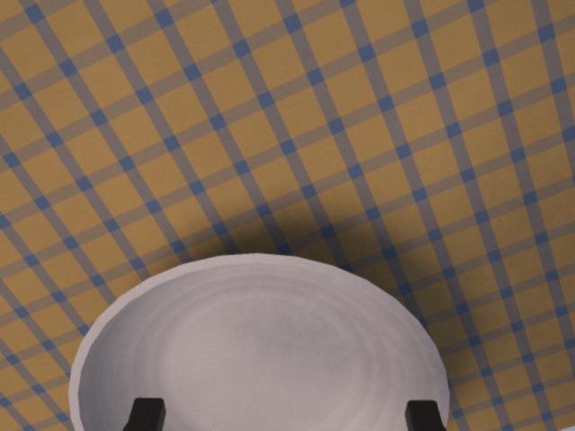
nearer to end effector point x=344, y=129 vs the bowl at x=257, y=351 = bowl at x=257, y=351
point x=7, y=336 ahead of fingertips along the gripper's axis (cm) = 4.2
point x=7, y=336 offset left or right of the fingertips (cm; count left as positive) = 10.1
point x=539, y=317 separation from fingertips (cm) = 10.2
